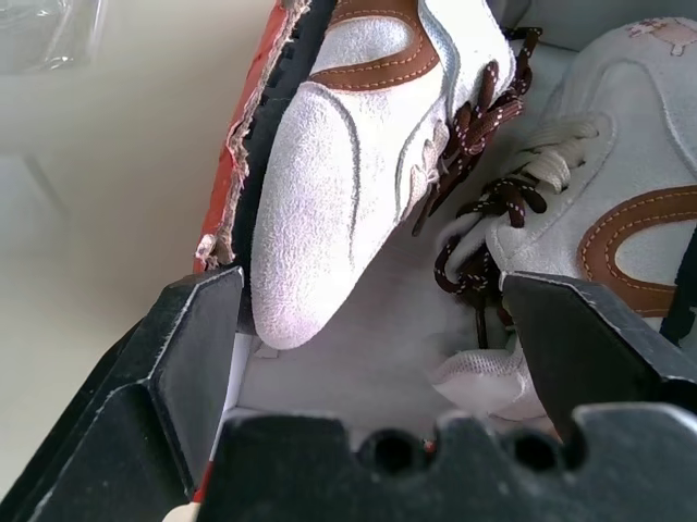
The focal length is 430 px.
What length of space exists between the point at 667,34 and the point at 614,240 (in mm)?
79

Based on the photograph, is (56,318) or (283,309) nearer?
(283,309)

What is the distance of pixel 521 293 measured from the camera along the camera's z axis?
9.3cm

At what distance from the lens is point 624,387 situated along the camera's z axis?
2.49 inches

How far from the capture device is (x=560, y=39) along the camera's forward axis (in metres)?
0.176

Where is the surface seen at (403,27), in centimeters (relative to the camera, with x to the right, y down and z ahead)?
(1.6, -6.2, 11.3)

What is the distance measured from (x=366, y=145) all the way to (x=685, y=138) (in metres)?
0.098

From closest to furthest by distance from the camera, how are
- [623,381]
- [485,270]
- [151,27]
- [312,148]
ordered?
[623,381], [312,148], [485,270], [151,27]

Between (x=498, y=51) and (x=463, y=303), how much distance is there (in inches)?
3.27

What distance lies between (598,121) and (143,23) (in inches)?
7.55

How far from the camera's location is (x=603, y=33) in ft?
0.551

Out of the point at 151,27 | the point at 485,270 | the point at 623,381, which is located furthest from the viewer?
the point at 151,27

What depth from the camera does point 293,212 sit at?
97 mm

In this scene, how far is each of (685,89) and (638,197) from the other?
0.132 ft

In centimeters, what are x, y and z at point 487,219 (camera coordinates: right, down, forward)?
(4.8, -1.4, 14.3)

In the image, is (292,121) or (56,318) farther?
(56,318)

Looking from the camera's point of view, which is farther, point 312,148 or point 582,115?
point 582,115

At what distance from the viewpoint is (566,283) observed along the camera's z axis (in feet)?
0.253

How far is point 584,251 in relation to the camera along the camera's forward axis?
0.123 m

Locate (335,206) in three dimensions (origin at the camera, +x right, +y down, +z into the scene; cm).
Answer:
(-0.2, -1.3, 10.2)

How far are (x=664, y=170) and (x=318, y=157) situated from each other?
4.04 inches

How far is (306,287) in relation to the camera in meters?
0.101

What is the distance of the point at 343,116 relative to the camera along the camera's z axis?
0.103 metres
